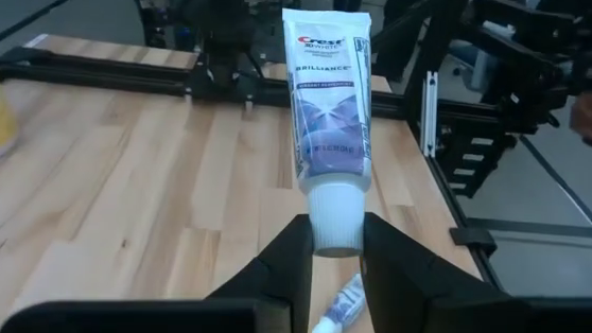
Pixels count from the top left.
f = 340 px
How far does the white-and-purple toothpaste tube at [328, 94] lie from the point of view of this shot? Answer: 116 mm
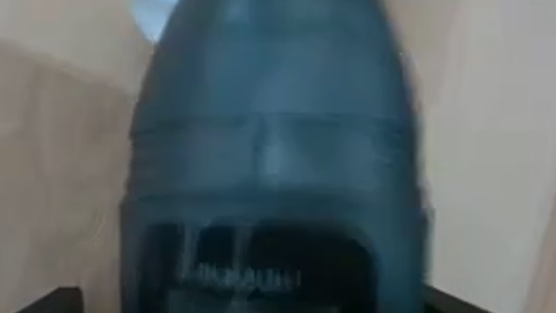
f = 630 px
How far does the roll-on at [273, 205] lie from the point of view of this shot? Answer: 79 mm
